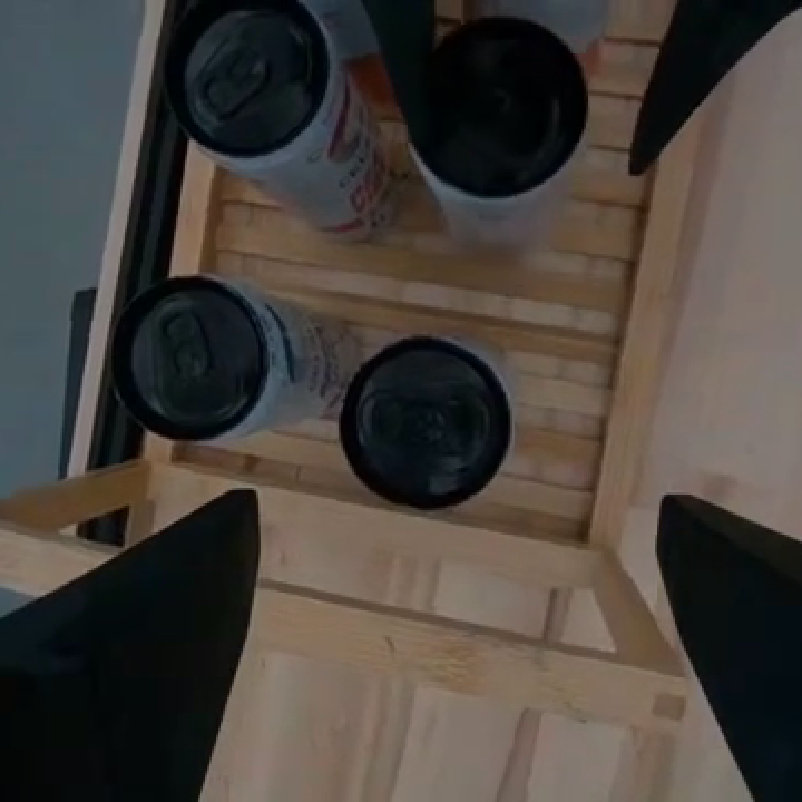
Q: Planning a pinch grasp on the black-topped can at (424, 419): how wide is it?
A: Looks like 0.055 meters.
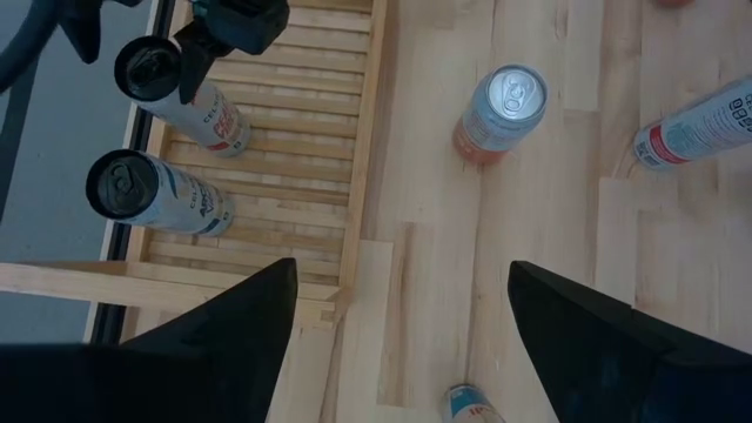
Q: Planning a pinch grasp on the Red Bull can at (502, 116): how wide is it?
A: Looks like 0.058 meters.
